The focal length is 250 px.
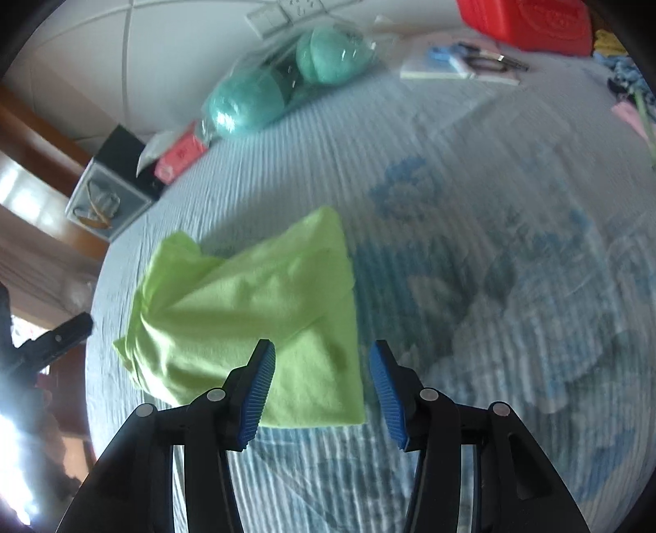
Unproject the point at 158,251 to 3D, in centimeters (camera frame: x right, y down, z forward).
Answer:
(-16.8, -2.9, 21.9)

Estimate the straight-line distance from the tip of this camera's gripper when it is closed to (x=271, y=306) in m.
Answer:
0.046

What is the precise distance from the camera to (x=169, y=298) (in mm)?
204

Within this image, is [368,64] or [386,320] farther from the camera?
[368,64]

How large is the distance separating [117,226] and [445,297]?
681 millimetres

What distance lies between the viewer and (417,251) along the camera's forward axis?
0.170 metres

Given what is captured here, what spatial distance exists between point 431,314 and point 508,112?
0.241 metres

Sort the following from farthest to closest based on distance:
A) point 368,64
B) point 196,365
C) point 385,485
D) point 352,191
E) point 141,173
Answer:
point 141,173
point 368,64
point 352,191
point 196,365
point 385,485

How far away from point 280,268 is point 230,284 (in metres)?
0.043

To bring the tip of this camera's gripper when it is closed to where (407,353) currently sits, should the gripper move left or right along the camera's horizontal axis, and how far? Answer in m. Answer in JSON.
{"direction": "right", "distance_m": 0.053}

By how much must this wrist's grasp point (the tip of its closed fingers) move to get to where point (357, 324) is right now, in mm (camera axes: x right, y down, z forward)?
(23, -5, 42)

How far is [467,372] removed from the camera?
129 millimetres

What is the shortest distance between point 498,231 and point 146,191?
565mm

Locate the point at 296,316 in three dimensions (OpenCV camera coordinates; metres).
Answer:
(-0.015, 0.022, 0.147)

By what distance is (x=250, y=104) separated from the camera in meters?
0.266

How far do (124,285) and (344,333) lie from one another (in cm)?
45.8

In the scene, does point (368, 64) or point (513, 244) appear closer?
point (513, 244)

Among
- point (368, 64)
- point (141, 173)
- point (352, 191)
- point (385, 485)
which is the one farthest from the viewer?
point (141, 173)

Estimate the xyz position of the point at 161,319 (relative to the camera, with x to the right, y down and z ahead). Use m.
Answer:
(-0.140, 0.035, 0.185)

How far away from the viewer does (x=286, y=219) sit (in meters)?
0.235

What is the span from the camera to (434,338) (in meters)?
0.146

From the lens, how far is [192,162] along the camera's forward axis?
0.400m

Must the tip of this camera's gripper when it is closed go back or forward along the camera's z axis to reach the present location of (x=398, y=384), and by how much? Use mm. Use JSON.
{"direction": "back", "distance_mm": 46}

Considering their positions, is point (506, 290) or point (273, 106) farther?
point (273, 106)

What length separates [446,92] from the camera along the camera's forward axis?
0.697 feet

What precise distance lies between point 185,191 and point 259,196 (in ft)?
0.666

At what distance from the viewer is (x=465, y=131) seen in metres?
0.185
